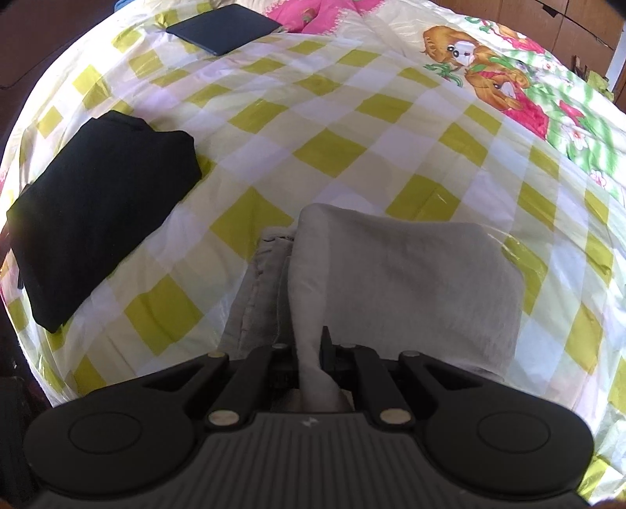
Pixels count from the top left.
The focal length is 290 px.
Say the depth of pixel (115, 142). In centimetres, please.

It's about 26.5 cm away.

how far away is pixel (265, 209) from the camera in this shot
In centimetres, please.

25.5 cm, roughly.

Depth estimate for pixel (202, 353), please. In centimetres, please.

Somewhere near 20.1 cm.

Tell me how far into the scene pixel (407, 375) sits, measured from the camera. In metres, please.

The camera is 0.080 m from pixel (407, 375).

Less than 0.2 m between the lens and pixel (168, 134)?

nope

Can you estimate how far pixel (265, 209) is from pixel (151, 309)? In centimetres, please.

About 13.3 cm.

